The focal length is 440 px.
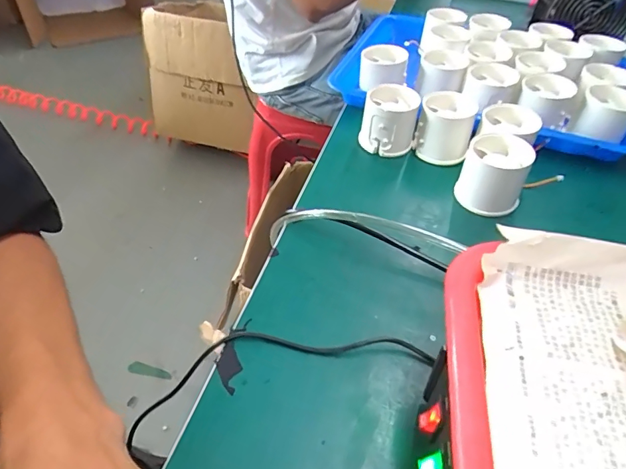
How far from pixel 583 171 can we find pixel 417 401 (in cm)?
31.7

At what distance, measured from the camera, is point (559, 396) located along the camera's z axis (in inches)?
7.21

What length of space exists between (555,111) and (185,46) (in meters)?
1.233

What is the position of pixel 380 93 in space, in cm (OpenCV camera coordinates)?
(6.8, -14.3, 44.5)

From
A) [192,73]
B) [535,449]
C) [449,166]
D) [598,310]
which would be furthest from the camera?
[192,73]

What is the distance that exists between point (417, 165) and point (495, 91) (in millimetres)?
108

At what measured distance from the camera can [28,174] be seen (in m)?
0.311

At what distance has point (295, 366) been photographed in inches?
11.15

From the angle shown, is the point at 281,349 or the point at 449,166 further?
the point at 449,166

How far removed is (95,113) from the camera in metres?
1.784

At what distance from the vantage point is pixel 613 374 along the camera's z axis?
0.622 feet

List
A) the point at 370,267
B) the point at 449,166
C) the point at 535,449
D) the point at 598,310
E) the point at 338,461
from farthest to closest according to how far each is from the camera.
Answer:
1. the point at 449,166
2. the point at 370,267
3. the point at 338,461
4. the point at 598,310
5. the point at 535,449

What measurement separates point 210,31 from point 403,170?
109.3 cm

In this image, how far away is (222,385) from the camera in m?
0.275

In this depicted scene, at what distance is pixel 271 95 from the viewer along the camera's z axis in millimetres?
1004

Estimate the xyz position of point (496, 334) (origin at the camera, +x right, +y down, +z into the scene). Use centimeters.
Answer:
(8.4, 4.6, 20.1)

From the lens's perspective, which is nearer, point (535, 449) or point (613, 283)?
point (535, 449)

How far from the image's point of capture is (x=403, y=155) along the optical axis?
443mm

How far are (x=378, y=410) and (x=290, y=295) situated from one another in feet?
0.339

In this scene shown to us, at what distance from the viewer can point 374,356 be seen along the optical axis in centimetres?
28.8

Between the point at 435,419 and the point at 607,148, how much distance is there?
1.148ft

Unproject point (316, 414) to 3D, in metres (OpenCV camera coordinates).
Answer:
(0.002, 0.107, 0.263)
